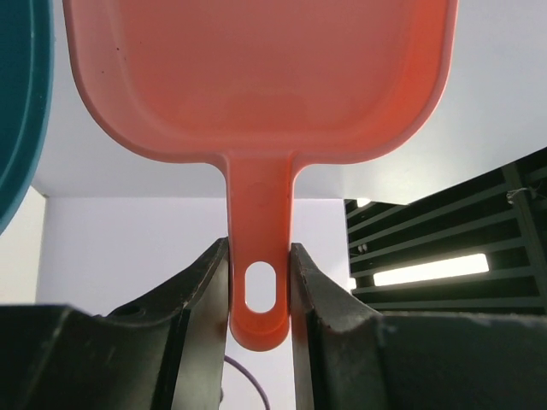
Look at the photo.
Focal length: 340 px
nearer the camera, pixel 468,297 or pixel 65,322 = pixel 65,322
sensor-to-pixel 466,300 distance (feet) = 7
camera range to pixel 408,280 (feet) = 8
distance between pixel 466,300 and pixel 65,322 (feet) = 8
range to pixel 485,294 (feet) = 6
